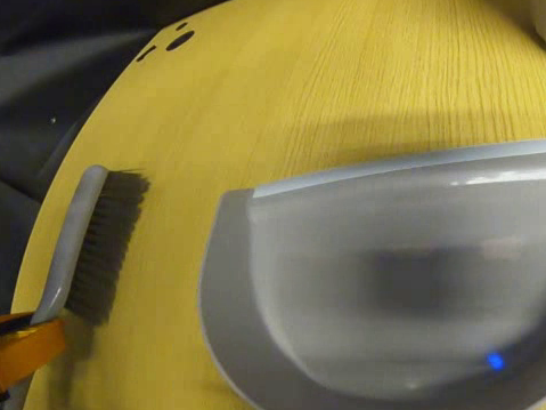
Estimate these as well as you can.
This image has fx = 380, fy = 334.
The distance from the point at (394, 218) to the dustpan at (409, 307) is 5cm.
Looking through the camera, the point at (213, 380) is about 20cm away.
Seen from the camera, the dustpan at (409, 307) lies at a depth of 15cm.
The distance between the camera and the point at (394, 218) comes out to 17cm.
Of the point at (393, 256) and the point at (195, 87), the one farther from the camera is the point at (195, 87).
